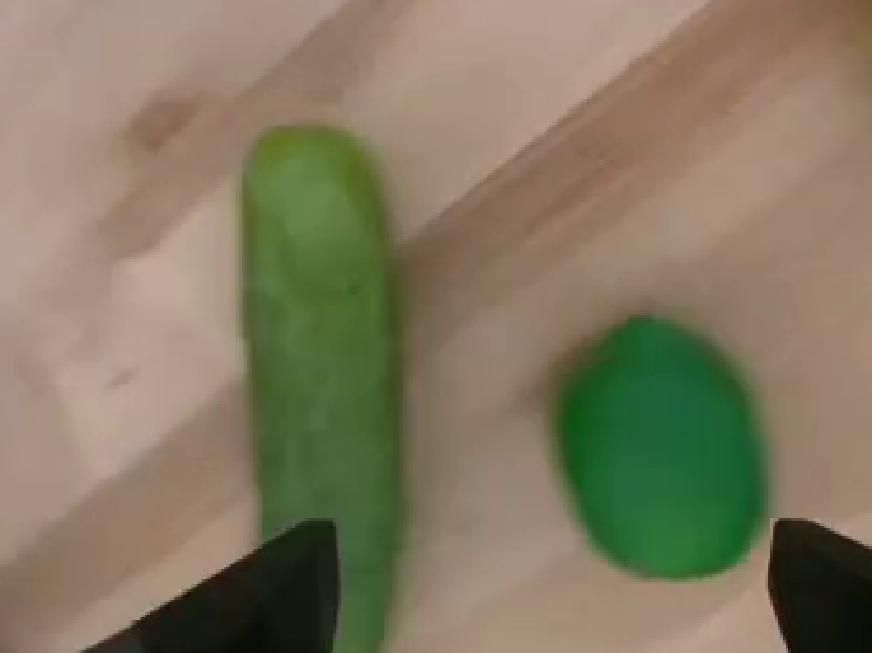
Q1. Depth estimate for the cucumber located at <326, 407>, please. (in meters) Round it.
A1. About 0.17 m from the camera.

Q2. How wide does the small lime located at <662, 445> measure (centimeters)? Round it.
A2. I'd say 4 cm.

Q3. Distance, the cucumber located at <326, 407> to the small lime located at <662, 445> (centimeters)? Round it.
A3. They're about 7 cm apart.

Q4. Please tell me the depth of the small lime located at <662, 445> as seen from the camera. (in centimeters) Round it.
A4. Depth: 17 cm.

